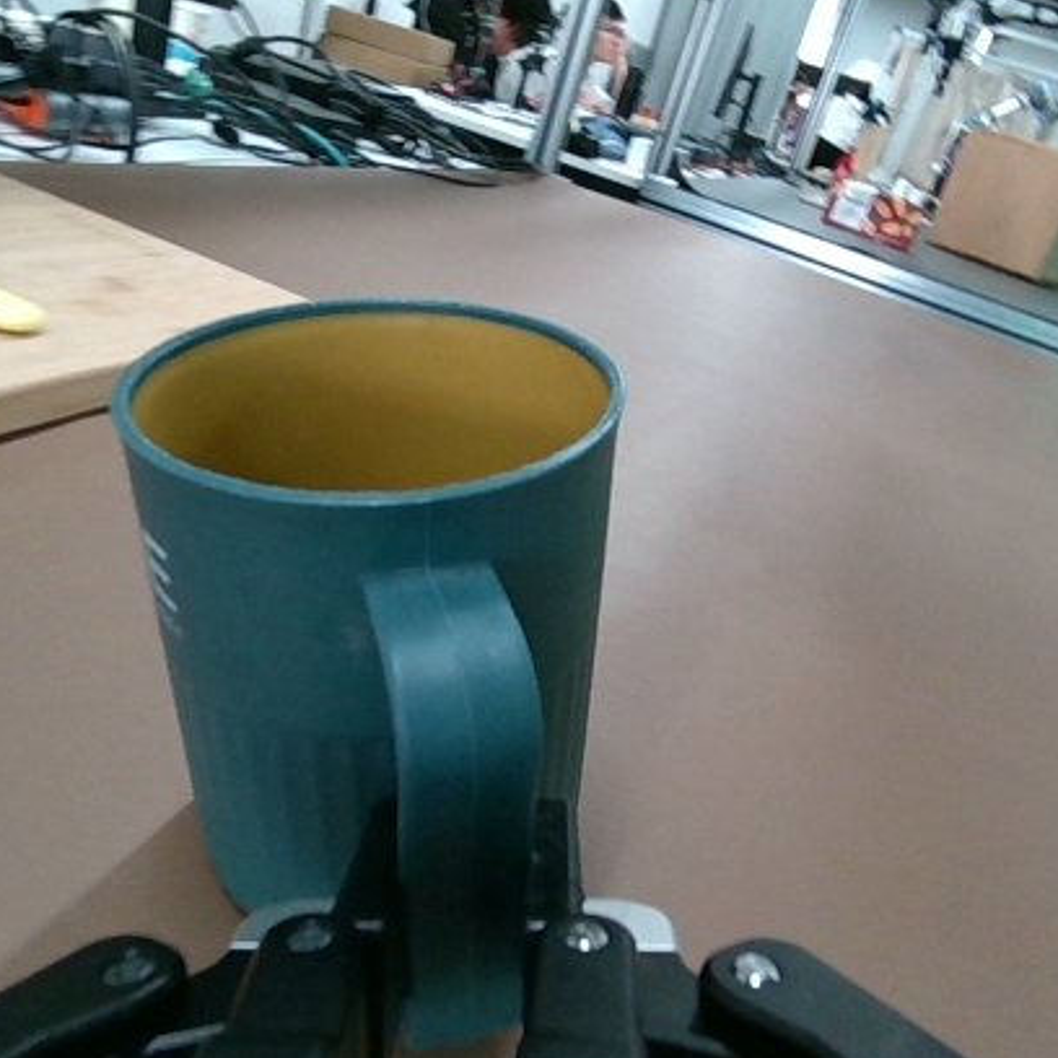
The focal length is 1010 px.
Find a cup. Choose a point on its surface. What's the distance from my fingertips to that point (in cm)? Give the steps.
Where the fingertips would meet: at (471, 860), depth: about 16.4 cm
Cup: at (398, 514), depth: about 13.0 cm
Forward = object depth - fingertip depth = 13.0 - 16.4 = -3.4 cm
Right of the fingertips: about -0.7 cm
Down from the fingertips: about -5.8 cm
Distance = sqrt(forward^2 + right^2 + down^2) = sqrt((-3.4)^2 + (-0.7)^2 + (-5.8)^2) = 6.8 cm
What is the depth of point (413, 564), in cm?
13.4
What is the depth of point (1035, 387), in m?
1.050
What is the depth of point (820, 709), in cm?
31.3
